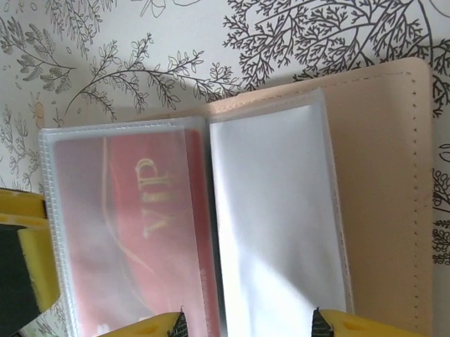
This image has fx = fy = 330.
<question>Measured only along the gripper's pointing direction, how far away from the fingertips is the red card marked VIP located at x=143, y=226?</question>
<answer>about 0.033 m</answer>
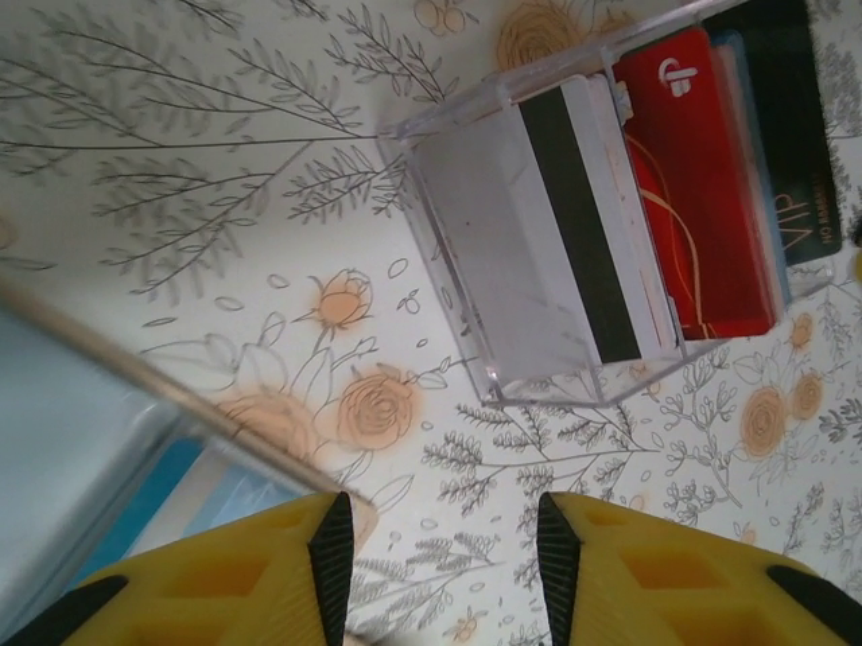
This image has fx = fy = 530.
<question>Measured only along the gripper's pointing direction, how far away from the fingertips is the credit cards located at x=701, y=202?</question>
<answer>about 0.082 m</answer>
